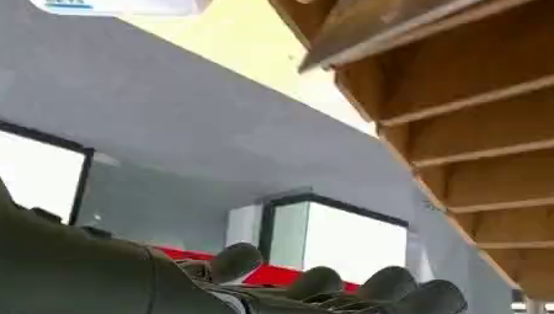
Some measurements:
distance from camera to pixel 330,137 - 255.1 centimeters
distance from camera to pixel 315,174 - 316.3 centimeters
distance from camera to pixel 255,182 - 347.9 centimeters
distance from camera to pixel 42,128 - 293.7 centimeters
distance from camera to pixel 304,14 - 16.3 centimeters
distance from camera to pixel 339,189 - 337.2 centimeters
